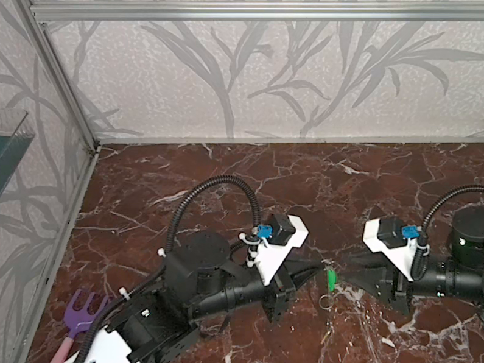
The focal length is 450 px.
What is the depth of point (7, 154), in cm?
71.3
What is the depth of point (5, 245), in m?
0.92
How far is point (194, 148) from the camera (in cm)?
122.7
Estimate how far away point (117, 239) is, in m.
1.04
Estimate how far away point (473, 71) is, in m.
1.12
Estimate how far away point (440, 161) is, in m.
1.20
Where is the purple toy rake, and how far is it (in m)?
(76, 321), 0.900 m
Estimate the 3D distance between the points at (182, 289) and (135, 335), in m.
0.07
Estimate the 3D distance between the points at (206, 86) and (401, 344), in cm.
75.5
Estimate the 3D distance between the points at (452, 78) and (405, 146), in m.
0.22
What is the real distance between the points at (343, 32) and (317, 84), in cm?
15.6
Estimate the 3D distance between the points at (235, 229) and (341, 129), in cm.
42.8
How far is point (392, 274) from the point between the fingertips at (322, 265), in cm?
10.8
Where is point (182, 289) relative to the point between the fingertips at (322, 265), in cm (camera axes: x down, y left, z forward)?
0.0, 17.0, -14.7
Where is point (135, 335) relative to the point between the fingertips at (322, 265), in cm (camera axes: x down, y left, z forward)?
5.2, 22.3, -14.6
